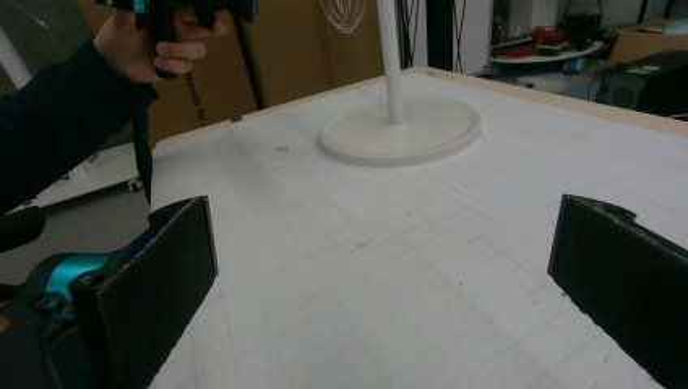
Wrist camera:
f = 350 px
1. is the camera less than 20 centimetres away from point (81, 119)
nope
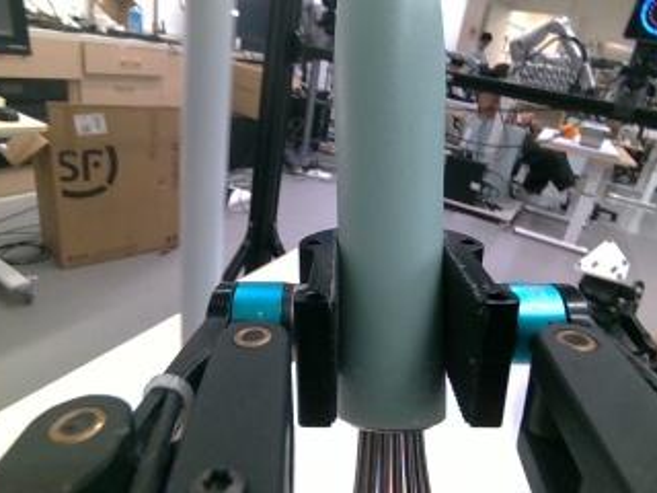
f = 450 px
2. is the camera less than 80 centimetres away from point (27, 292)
nope
